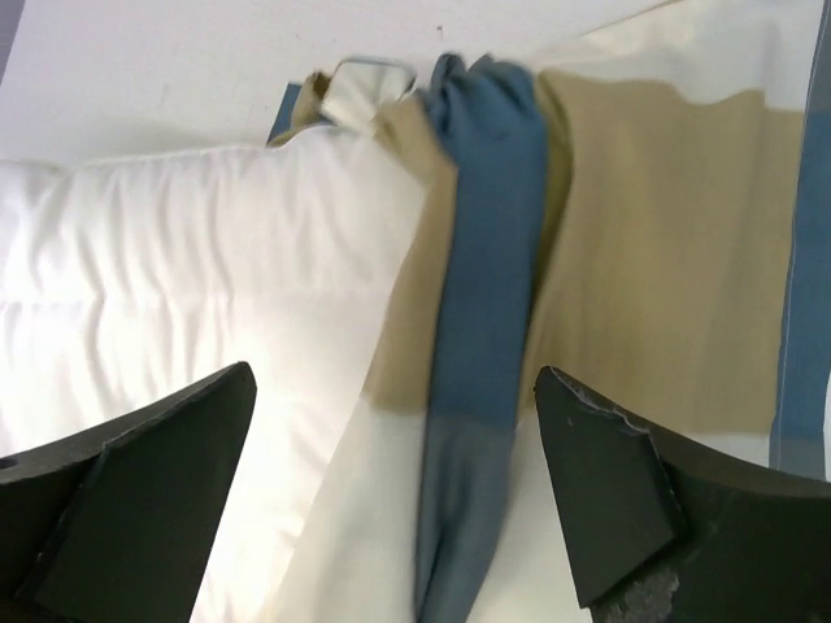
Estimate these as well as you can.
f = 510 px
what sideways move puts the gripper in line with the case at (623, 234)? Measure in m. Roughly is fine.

0.10 m to the right

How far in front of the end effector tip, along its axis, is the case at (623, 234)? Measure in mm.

104 mm

